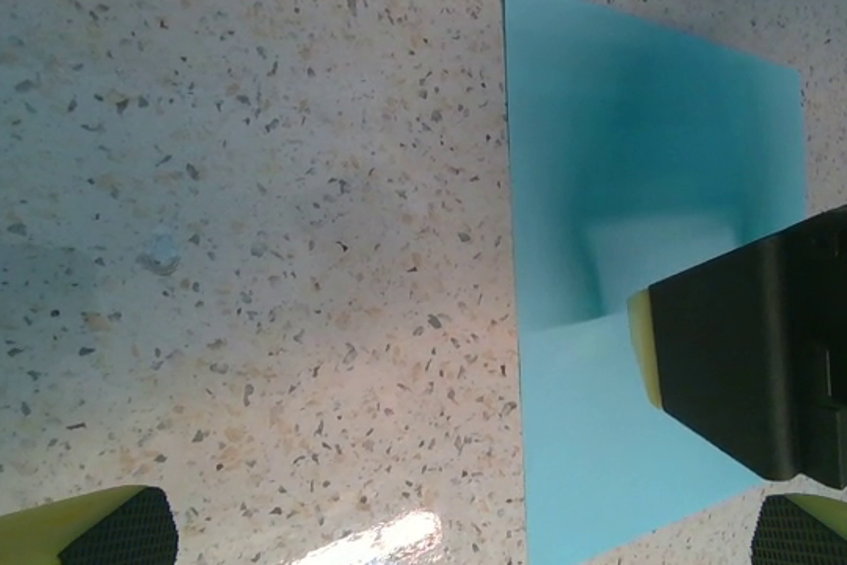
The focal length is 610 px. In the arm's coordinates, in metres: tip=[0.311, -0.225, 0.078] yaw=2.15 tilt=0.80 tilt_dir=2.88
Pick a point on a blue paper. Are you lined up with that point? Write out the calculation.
Blue paper: pixel (659, 160)
Where the gripper would land if it went straight down: (292, 441)
Gap right in the image ≈ 0.143 m
Gap up in the image ≈ 0.089 m
Image right, in the arm's axes = (cos(yaw), sin(yaw)) = (cos(2.15), sin(2.15)) = (-0.547, 0.837)
Image up, in the arm's axes = (-sin(yaw), cos(yaw)) = (-0.837, -0.547)
Move = gap right × image right + gap up × image up = 0.143 × (-0.547, 0.837) + 0.089 × (-0.837, -0.547) = (-0.153, 0.071) m
Goal = tip + move = (0.311, -0.225) + (-0.153, 0.071) = (0.158, -0.154) m
Length of the move = √((-0.153)² + 0.071²) = 0.169 m
Lined up (within 0.02 m)? 0.169 ≥ 0.02, so no
